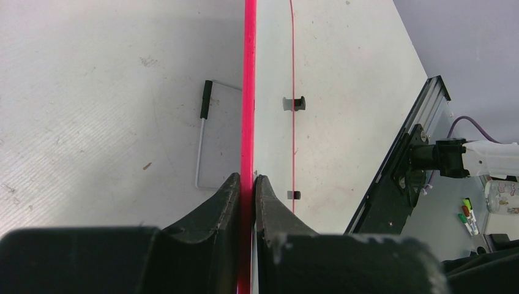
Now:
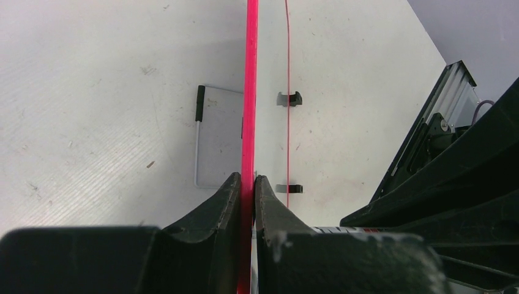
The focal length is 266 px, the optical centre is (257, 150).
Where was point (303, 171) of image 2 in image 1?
[300, 177]
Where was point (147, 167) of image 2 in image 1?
[143, 169]
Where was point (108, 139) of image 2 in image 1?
[101, 136]
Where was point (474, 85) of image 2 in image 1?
[449, 99]
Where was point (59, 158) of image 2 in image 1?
[43, 156]
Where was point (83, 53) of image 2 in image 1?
[75, 35]
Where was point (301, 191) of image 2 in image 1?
[299, 197]
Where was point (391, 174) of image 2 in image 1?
[375, 181]
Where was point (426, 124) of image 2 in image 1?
[408, 134]
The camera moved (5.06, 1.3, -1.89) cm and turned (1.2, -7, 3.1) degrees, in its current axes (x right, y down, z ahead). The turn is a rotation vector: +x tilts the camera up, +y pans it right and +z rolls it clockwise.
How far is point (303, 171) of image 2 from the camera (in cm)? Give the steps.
Same point in image 1: (300, 177)
Lens distortion: small
Corrected for the turn = (300, 177) rotated by (-1.2, 7, -3.1) degrees = (336, 180)
Disparity in x = 336 - 303 = 33 px
Pixels from centre = 336 - 257 = 79 px
Depth = (focal length * move right - pixels from centre * move ahead) / disparity = (266 * 5.06 - 79 * (-1.89)) / 33 = (1345.96 - (-149.31)) / 33 = 1495.27 / 33 = 45.3 cm
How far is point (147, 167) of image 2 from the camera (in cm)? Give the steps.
Same point in image 1: (143, 169)
Lens distortion: small
Corrected for the turn = (143, 169) rotated by (-1.2, 7, -3.1) degrees = (181, 179)
Disparity in x = 181 - 147 = 34 px
Pixels from centre = 181 - 257 = -76 px
Depth = (focal length * move right - pixels from centre * move ahead) / disparity = (266 * 5.06 - (-76) * (-1.89)) / 34 = (1345.96 - 143.64) / 34 = 1202.32 / 34 = 35.4 cm
